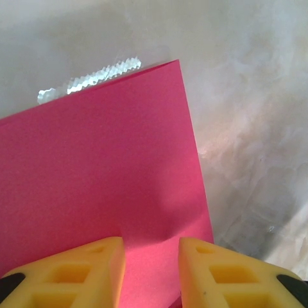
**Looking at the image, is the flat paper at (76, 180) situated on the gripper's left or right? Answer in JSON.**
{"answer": "left"}

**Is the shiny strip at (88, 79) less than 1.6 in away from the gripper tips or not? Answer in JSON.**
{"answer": false}

